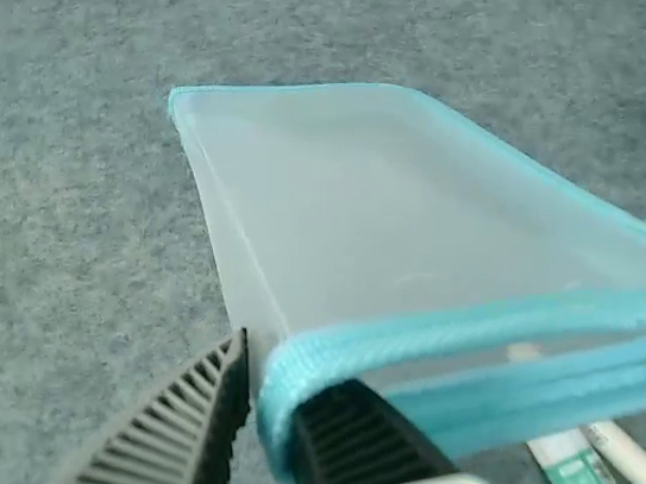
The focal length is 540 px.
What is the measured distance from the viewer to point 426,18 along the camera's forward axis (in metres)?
0.29

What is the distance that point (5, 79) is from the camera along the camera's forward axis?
286 millimetres

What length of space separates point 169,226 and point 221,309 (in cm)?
4.9

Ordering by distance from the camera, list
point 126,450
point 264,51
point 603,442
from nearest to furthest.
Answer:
point 126,450 < point 603,442 < point 264,51

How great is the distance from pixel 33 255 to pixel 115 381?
0.241 feet

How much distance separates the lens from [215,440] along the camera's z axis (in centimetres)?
9.1

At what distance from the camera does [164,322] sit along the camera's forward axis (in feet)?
0.74

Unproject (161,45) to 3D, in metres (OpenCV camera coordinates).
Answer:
(-0.088, -0.107, 0.295)

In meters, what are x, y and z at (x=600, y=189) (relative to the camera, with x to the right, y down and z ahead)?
(0.122, -0.023, 0.241)

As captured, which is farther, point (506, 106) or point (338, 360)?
point (506, 106)

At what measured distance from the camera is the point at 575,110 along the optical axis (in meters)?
0.26

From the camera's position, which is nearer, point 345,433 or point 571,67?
point 345,433

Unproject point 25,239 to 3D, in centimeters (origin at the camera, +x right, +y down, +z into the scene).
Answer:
(-13.7, -0.1, 24.4)

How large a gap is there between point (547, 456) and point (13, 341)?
0.21 metres

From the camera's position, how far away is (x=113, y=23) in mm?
304

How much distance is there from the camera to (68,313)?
0.751 feet

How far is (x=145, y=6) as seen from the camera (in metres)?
0.31

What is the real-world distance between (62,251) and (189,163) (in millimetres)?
70

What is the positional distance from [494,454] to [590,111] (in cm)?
16.5

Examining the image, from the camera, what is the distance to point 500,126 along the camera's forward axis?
10.26 inches

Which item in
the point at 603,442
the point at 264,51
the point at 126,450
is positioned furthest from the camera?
the point at 264,51
